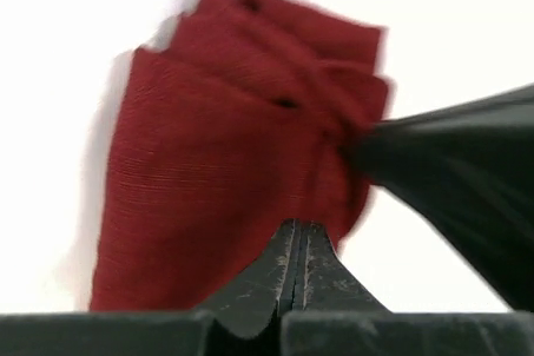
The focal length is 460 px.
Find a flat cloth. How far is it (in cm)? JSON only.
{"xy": [213, 149], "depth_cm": 15.0}
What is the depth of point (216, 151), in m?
0.151
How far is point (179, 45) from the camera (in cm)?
14.5
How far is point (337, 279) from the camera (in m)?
0.092
